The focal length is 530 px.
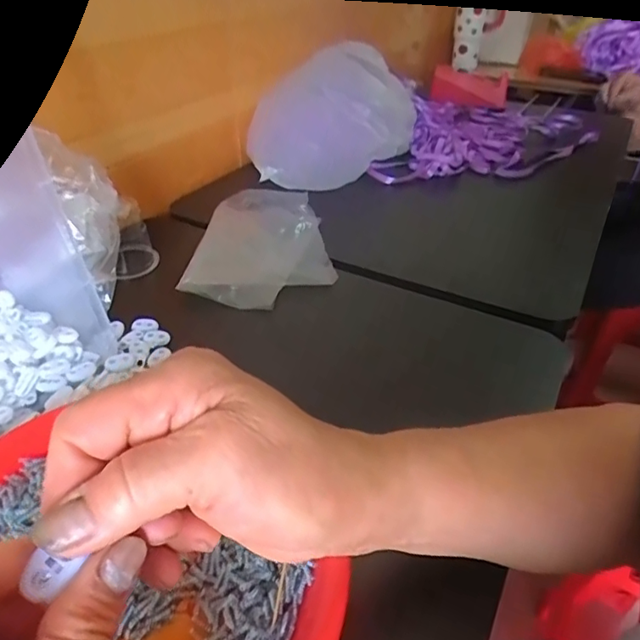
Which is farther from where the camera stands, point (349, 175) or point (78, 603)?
point (349, 175)

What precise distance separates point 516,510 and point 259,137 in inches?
24.39

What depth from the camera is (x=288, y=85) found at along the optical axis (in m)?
0.679

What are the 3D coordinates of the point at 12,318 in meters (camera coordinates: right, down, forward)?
(-0.244, -0.001, 0.423)

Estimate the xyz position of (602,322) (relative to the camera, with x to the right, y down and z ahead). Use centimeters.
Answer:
(69.4, 0.7, 131.0)

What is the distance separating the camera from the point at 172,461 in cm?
16.7

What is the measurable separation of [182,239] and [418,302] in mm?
287

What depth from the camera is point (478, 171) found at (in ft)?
2.611

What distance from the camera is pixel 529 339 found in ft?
1.633

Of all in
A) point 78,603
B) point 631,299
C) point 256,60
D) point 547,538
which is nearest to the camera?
point 78,603

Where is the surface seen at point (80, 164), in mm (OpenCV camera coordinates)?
(-215, -140, 478)

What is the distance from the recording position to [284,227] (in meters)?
0.609

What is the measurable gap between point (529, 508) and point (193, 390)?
0.167 metres

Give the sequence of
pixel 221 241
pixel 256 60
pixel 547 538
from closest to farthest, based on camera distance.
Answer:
1. pixel 547 538
2. pixel 221 241
3. pixel 256 60

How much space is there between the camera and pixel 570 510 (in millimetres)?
261

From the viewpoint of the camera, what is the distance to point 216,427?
6.63 inches

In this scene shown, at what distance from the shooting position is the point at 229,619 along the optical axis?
0.268 m

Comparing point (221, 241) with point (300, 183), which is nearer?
point (221, 241)

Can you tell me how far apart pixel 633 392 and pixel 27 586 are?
1.701 m

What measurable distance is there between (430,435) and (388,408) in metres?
0.362

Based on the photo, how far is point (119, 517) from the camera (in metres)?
0.167

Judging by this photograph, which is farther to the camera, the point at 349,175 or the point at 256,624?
the point at 349,175

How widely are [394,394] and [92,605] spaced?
1.462 ft
